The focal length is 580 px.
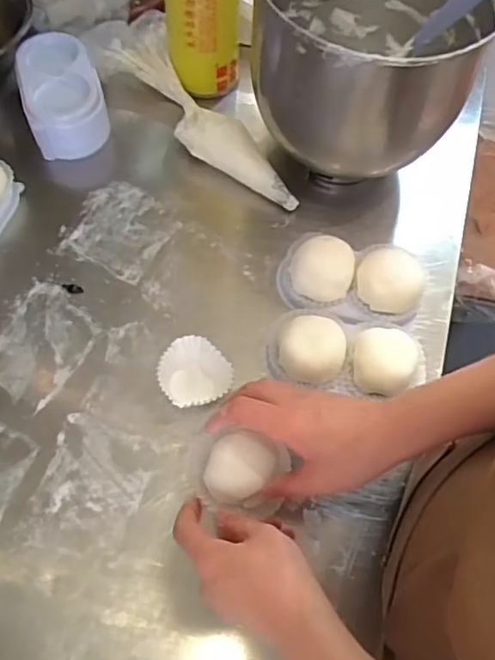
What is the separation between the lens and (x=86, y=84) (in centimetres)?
66.7

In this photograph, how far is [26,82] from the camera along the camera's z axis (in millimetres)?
665

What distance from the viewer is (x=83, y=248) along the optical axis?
2.038 feet

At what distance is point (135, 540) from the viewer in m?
0.480

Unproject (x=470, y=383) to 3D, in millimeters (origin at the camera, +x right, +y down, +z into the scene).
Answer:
(149, 36, 390)

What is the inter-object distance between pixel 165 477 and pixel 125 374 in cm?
10.7

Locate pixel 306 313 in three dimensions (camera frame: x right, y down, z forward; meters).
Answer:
(0.056, -0.016, 0.551)

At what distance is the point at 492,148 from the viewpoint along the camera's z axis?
1066 millimetres

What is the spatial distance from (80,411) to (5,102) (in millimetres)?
452

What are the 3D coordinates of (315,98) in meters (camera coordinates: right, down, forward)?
(0.061, -0.206, 0.521)

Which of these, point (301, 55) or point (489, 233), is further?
point (489, 233)

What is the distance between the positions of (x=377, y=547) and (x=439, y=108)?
38.8cm

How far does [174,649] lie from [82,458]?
17.4 cm

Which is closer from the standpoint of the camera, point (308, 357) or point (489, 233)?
point (308, 357)

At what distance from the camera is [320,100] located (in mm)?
521

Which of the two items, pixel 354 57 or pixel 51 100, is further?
pixel 51 100

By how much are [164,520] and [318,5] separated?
0.563 meters

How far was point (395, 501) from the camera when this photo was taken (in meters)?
0.506

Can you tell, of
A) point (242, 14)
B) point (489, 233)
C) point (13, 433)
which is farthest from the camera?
point (489, 233)

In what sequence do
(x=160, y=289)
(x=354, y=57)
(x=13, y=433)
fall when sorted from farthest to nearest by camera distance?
(x=160, y=289) > (x=13, y=433) > (x=354, y=57)

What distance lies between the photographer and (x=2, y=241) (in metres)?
0.640

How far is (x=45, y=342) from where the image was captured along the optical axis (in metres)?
0.567

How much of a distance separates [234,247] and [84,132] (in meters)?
0.212
